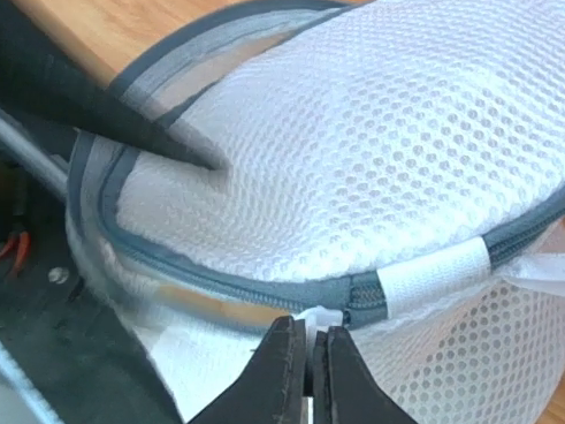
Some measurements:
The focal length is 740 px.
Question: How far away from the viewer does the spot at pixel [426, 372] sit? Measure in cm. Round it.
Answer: The spot at pixel [426, 372] appears at a camera distance of 18 centimeters.

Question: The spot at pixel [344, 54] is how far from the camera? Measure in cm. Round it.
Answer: Along the camera's viewing axis, the spot at pixel [344, 54] is 21 centimeters out.

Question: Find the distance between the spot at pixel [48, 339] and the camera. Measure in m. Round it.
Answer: Seen from the camera, the spot at pixel [48, 339] lies at a depth of 0.46 meters.

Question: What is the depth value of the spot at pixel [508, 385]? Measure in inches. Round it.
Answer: The z-distance from the camera to the spot at pixel [508, 385] is 8 inches.

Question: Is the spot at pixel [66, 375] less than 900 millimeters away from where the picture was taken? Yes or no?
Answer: Yes

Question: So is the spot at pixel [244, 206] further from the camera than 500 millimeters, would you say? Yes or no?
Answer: No

